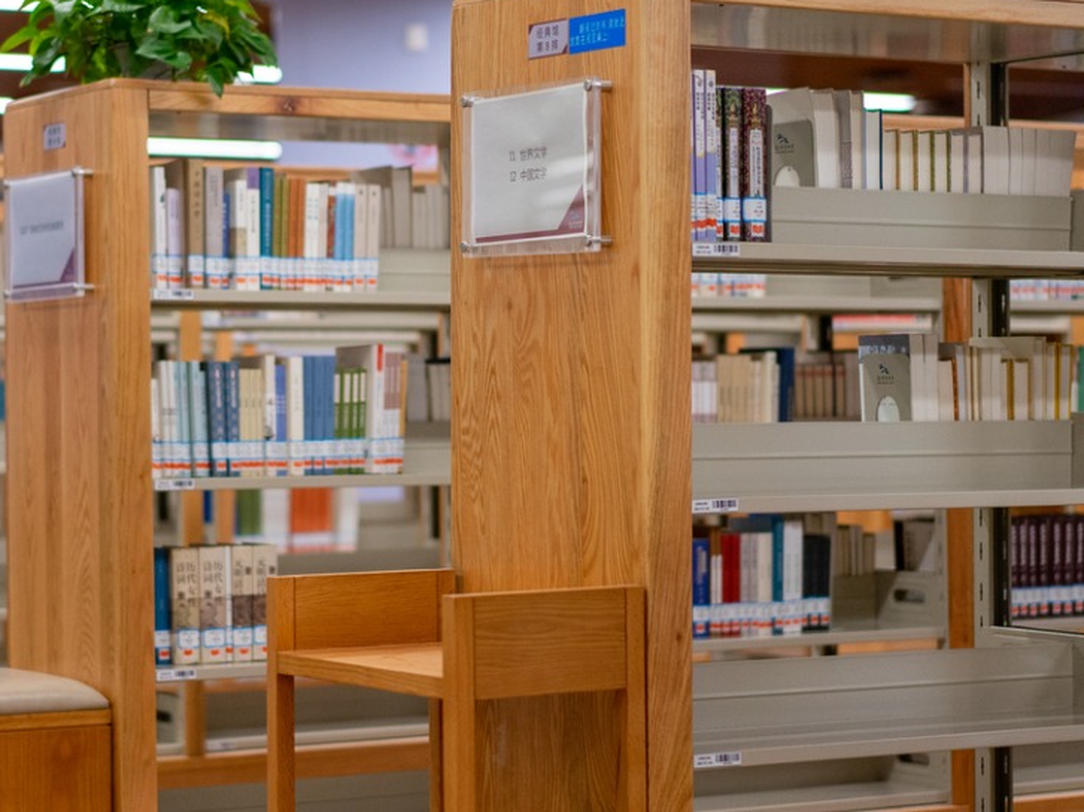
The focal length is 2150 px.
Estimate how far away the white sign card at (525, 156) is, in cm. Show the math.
Edge pixels: (536, 88), (536, 253)
Real span: about 28.2 cm
Span in the image = 253 - 88 = 165 px
Depth = focal length * real span / span in the image = 2150 * 28.2 / 165 = 367.5 cm
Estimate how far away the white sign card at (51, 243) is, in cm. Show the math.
Edge pixels: (46, 172), (46, 299)
Real span: about 30.5 cm
Span in the image = 299 - 172 = 127 px
Depth = focal length * real span / span in the image = 2150 * 30.5 / 127 = 516.3 cm
